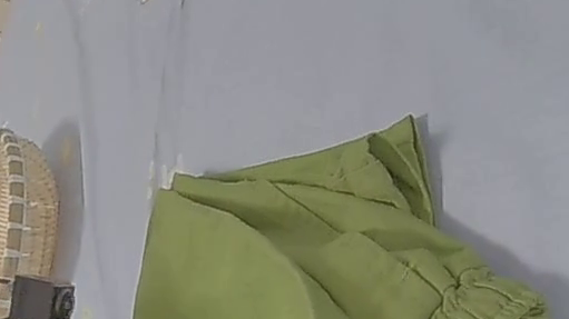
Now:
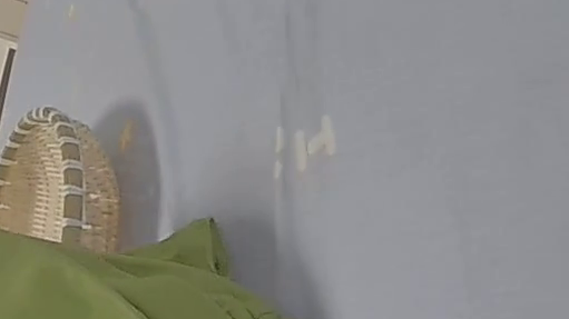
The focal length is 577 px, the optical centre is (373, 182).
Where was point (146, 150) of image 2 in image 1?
[77, 165]
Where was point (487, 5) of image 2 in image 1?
[271, 77]
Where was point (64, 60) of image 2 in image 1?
[29, 76]
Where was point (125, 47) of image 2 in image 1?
[69, 73]
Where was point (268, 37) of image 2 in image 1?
[154, 83]
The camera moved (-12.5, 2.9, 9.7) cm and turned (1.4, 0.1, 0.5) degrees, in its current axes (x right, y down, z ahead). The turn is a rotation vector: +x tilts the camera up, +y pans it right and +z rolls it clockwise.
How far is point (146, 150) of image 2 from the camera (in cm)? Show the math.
In image 1: (77, 165)
Lens distortion: too large to triangulate
Estimated depth ≈ 50.9 cm
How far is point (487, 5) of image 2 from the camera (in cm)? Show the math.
In image 1: (271, 77)
Lens distortion: too large to triangulate
Estimated depth ≈ 27.9 cm
